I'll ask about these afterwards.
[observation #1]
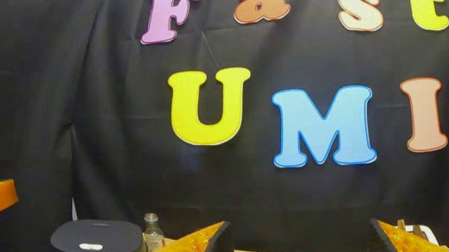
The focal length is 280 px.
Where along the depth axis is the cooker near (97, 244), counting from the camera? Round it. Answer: Around 53 cm
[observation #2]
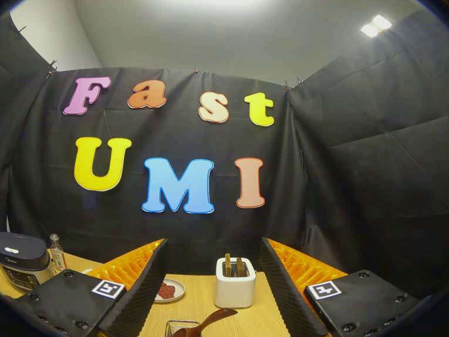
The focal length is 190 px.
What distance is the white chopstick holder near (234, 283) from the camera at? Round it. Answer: Around 46 cm
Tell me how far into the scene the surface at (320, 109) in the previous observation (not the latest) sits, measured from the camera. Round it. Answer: Around 93 cm
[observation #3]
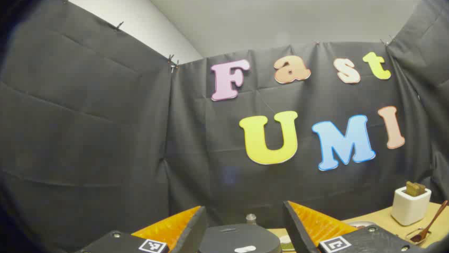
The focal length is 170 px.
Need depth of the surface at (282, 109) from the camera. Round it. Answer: Around 93 cm
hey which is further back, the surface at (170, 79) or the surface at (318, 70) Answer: The surface at (170, 79)
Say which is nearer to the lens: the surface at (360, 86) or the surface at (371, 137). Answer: The surface at (371, 137)
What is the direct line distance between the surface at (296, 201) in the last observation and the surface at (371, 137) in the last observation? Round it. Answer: Around 59 cm
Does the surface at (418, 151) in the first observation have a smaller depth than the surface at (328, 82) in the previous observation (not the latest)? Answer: Yep
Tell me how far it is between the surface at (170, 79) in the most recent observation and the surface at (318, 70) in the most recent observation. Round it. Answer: Around 112 cm
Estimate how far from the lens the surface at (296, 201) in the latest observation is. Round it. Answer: Around 75 cm
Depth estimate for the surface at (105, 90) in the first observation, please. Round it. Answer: Around 120 cm
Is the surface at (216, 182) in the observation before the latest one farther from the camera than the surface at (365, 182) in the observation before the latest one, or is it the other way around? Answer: The surface at (216, 182) in the observation before the latest one
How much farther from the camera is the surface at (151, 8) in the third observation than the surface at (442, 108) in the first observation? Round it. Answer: 74 cm
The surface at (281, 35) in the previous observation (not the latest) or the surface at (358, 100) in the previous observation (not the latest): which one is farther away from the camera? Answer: The surface at (281, 35) in the previous observation (not the latest)
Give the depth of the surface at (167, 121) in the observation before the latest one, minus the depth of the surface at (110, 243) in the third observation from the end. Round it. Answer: 45 cm
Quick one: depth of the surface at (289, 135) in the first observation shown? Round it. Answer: Around 95 cm
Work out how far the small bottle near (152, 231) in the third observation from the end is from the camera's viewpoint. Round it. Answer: Around 75 cm
